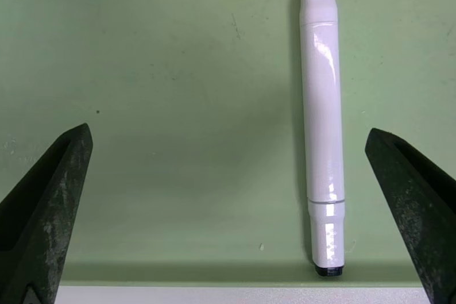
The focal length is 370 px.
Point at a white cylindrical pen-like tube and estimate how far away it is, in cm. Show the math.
Pixel: (318, 7)
Edges: (304, 108), (340, 106)
Apparent span = √((340 - 304)² + (108 - 106)²) = 36 px
Real span ≈ 1.6 cm
Distance = focal length × real span / apparent span = 370 × 1.6 / 36 = 16.4 cm
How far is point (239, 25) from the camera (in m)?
0.177
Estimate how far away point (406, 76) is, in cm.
17.4
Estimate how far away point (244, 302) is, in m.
0.194
